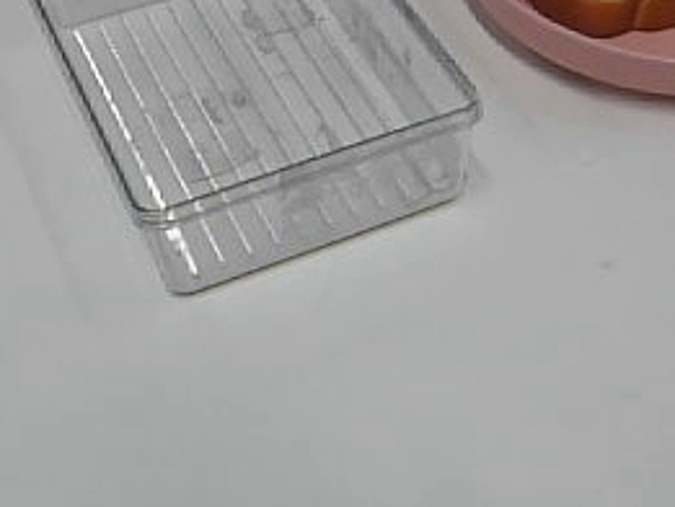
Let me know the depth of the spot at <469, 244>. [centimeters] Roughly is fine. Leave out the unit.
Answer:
48
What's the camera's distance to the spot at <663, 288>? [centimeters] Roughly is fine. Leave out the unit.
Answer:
46
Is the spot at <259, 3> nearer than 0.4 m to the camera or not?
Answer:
no
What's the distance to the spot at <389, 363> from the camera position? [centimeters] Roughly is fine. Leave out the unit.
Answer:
45
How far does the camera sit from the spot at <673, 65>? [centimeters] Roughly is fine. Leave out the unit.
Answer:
51
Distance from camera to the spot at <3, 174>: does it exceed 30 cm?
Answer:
yes
